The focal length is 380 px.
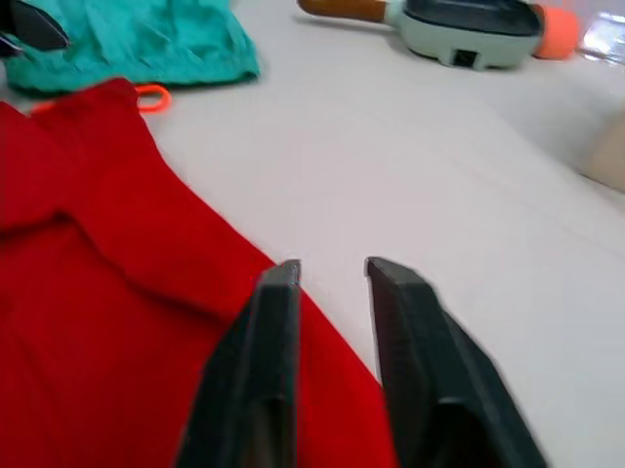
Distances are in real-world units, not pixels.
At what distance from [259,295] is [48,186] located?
23.5 cm

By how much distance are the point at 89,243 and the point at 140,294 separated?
2.17 inches

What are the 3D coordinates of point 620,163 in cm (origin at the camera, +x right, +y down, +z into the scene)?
(25.0, -5.5, 30.6)

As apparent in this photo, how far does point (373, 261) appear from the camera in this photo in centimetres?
9.7

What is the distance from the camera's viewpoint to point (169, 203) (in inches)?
9.78

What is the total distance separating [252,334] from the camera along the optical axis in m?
0.066

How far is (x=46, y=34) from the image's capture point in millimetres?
265

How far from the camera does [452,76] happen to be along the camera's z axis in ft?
1.476

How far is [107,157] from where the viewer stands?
0.277 m

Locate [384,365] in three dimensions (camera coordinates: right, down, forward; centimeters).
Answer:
(1.5, 2.7, 7.8)

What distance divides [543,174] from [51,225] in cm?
36.6

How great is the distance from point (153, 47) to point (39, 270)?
270 millimetres

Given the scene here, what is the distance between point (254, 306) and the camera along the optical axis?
0.072 metres

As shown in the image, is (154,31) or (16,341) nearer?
(16,341)

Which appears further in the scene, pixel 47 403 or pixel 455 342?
pixel 47 403

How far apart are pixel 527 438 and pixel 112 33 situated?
458 mm

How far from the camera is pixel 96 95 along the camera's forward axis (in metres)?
0.309

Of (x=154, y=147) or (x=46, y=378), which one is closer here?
(x=46, y=378)

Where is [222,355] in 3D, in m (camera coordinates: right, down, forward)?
(-0.015, 0.021, 0.064)

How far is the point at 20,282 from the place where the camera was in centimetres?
20.1

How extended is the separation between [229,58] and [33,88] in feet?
0.590

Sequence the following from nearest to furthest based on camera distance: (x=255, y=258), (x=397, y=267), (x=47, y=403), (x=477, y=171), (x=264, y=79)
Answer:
(x=397, y=267) < (x=47, y=403) < (x=255, y=258) < (x=477, y=171) < (x=264, y=79)

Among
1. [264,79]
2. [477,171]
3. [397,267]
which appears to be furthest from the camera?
[264,79]
